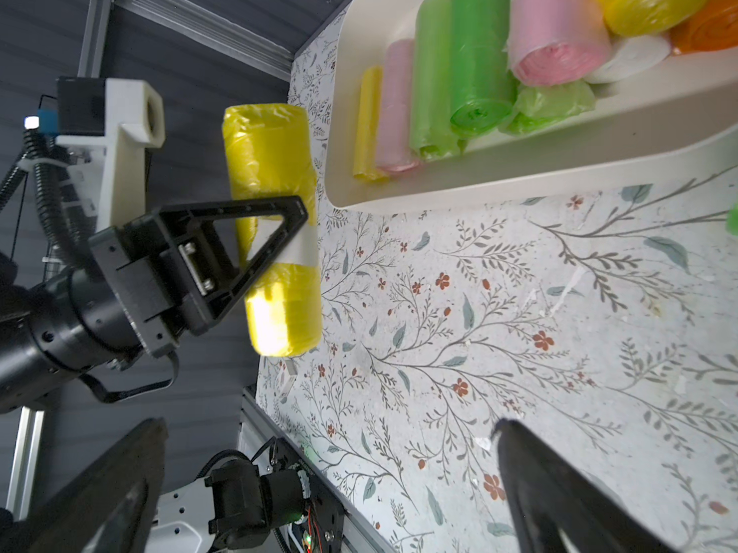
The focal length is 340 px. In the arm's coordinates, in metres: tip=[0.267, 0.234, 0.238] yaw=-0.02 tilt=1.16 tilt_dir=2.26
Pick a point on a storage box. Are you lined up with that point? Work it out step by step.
Storage box: pixel (689, 117)
Going straight down, the gripper lands at: (632, 398)
Error right in the image: about 0.063 m
Error up in the image: about 0.154 m
Image right, in the arm's axes = (cos(yaw), sin(yaw)) = (cos(-0.02), sin(-0.02)) = (1.000, -0.020)
Image up, in the arm's axes = (-sin(yaw), cos(yaw)) = (0.020, 1.000)
Move = error right * image right + error up * image up = 0.063 * (1.000, -0.020) + 0.154 * (0.020, 1.000) = (0.066, 0.153) m
New position = tip + move = (0.267, 0.234) + (0.066, 0.153) = (0.333, 0.387) m
Distance to move = sqrt(0.066^2 + 0.153^2) = 0.167 m
Lined up (within 0.02 m)? 0.167 >= 0.02, so no
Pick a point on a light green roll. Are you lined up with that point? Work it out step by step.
Light green roll: pixel (433, 140)
Going straight down, the gripper lands at: (632, 398)
Error right in the image: about -0.091 m
Error up in the image: about 0.207 m
Image right, in the arm's axes = (cos(yaw), sin(yaw)) = (cos(-0.02), sin(-0.02)) = (1.000, -0.020)
Image up, in the arm's axes = (-sin(yaw), cos(yaw)) = (0.020, 1.000)
Move = error right * image right + error up * image up = -0.091 * (1.000, -0.020) + 0.207 * (0.020, 1.000) = (-0.087, 0.209) m
New position = tip + move = (0.267, 0.234) + (-0.087, 0.209) = (0.180, 0.443) m
Distance to move = sqrt((-0.087)^2 + 0.209^2) = 0.226 m
Lined up (within 0.02 m)? 0.226 >= 0.02, so no
